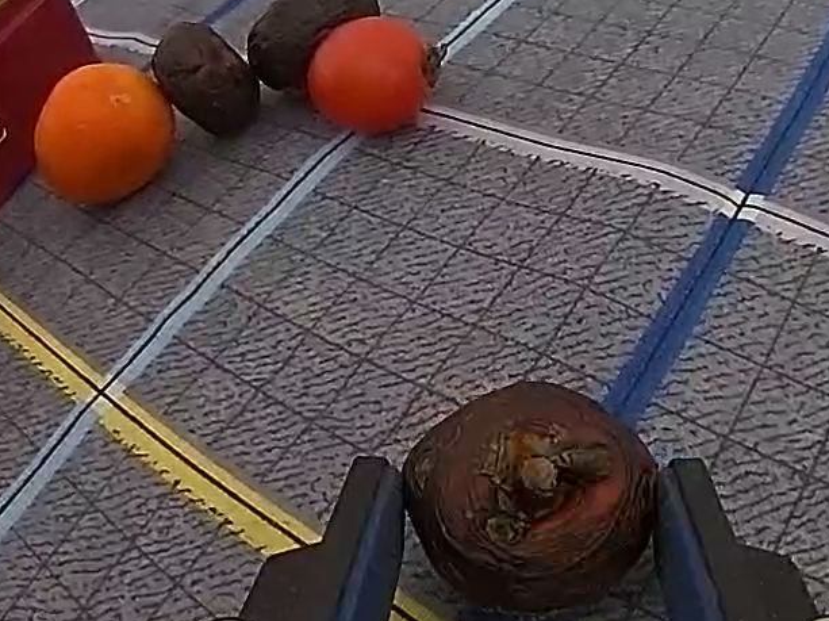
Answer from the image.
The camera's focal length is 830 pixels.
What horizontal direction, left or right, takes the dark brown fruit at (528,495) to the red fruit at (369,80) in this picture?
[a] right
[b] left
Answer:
[b] left
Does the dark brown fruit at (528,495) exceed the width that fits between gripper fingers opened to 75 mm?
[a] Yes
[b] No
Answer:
[b] No
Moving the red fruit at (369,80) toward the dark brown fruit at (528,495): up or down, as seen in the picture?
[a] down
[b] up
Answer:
[a] down
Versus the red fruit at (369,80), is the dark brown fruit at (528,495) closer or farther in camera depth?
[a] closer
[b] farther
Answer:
[a] closer
